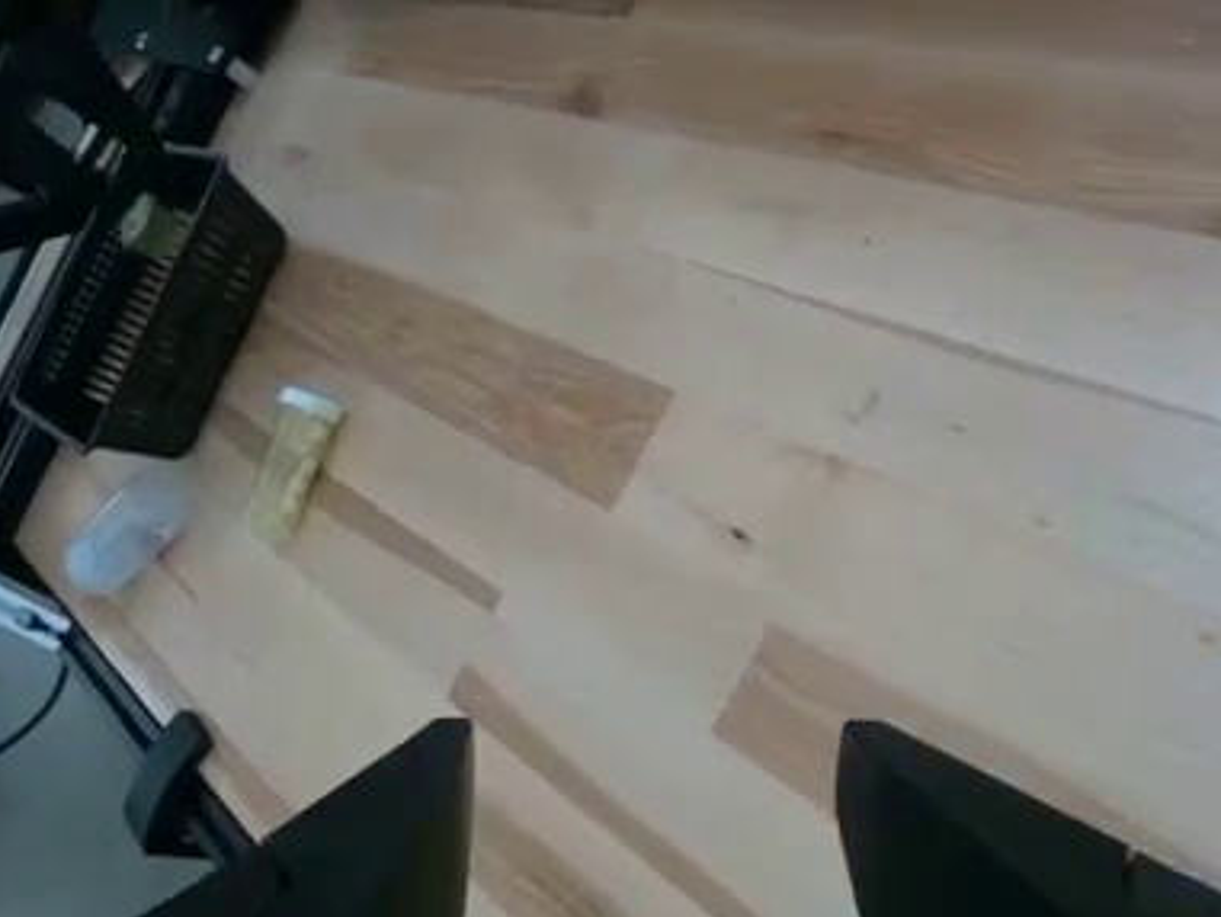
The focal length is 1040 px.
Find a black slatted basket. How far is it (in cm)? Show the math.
Position in the image: (168, 335)
Endpoints: (85, 450), (220, 163)
Size in the image = sqrt((220 - 85)^2 + (450 - 163)^2) = 317 px
Real size ≈ 15.1 cm
Depth = focal length * real size / size in the image = 1040 * 15.1 / 317 = 49.5 cm
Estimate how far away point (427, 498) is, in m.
0.416
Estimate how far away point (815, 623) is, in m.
0.301
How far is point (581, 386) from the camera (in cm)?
38.2
